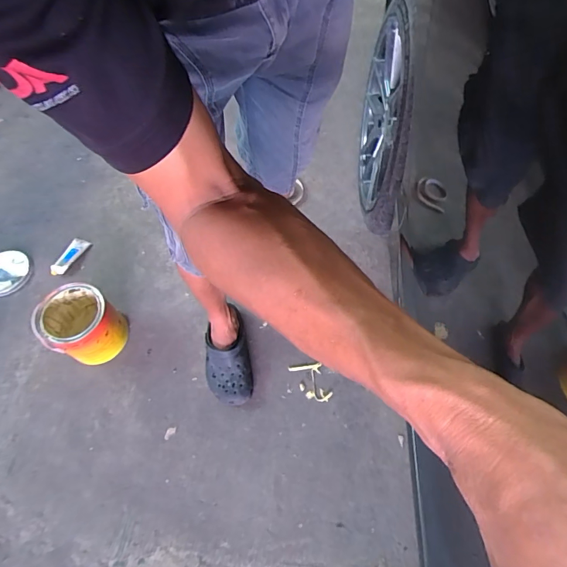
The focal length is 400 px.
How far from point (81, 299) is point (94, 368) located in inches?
7.41

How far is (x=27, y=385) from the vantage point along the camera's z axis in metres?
1.05

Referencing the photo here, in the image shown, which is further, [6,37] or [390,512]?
[390,512]

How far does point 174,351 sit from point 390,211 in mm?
652

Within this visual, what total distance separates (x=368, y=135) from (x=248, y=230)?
1.10 meters

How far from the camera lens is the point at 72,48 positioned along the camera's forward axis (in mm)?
199

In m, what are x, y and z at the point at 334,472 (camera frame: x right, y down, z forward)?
(0.118, 0.435, 0.911)

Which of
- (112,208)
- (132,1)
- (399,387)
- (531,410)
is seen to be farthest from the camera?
(112,208)

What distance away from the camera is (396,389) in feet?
0.63

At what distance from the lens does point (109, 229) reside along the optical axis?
1289 mm

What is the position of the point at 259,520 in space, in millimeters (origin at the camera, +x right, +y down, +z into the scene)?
(-52, 519, 874)

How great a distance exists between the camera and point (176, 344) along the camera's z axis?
3.483 ft

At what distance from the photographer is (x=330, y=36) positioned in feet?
1.94

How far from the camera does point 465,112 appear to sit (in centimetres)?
77.2

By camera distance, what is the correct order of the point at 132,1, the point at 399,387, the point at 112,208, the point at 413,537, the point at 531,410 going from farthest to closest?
1. the point at 112,208
2. the point at 413,537
3. the point at 132,1
4. the point at 399,387
5. the point at 531,410

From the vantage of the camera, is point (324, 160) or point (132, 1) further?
point (324, 160)

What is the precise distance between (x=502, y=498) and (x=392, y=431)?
862mm

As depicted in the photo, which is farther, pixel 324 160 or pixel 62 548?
pixel 324 160

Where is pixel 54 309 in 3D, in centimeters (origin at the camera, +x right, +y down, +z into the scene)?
(-58.4, 6.6, 102.6)

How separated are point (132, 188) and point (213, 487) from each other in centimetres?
98.7

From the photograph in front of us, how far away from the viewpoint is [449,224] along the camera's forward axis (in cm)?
116.6

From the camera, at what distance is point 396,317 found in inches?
8.56

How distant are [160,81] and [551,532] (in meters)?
0.27
